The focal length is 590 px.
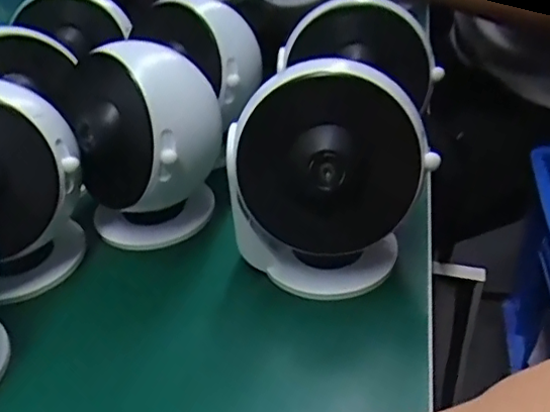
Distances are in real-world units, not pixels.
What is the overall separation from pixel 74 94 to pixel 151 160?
89mm

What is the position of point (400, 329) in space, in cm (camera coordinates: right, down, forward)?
(7.9, 7.8, 36.9)

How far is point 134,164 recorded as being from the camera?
1.147ft

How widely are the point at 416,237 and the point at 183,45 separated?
8.38 inches

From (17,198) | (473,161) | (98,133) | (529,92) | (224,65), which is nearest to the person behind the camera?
(17,198)

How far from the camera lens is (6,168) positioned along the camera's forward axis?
0.328 meters

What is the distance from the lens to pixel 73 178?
34.3 centimetres

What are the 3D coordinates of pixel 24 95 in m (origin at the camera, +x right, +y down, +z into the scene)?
(-0.148, -0.065, 0.345)

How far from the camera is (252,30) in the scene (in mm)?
443

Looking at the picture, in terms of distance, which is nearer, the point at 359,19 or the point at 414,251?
the point at 414,251

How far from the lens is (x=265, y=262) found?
1.159 ft

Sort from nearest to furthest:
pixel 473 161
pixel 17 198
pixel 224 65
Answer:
1. pixel 17 198
2. pixel 224 65
3. pixel 473 161

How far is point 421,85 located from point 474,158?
0.355 m

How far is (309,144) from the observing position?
0.306 meters

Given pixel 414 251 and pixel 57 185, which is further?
pixel 414 251

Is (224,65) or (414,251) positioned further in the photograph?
(224,65)

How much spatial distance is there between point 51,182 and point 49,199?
0.010m

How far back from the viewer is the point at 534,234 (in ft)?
2.400

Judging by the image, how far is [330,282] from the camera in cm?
34.6

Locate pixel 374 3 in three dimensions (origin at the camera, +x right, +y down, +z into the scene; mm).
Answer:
(67, -137, 395)

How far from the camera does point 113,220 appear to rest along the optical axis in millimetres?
406

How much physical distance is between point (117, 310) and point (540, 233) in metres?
0.534

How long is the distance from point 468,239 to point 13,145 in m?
0.765
